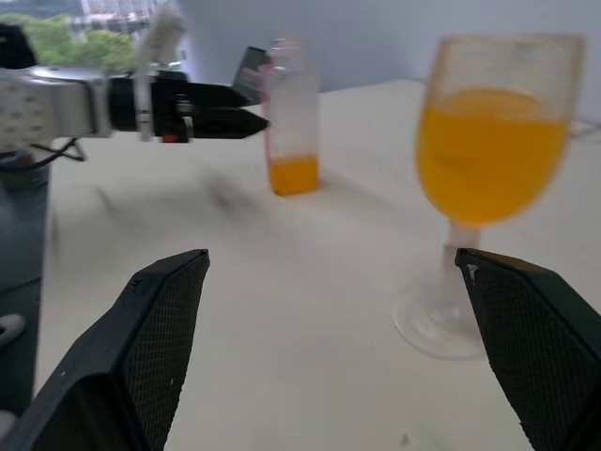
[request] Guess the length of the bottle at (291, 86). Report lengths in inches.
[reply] 5.9 inches
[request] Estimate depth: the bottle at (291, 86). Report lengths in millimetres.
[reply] 343 millimetres
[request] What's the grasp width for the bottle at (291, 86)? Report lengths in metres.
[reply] 0.051 metres
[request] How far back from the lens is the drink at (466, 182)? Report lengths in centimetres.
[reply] 17.0 centimetres
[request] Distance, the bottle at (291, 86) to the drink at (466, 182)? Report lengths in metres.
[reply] 0.221 metres
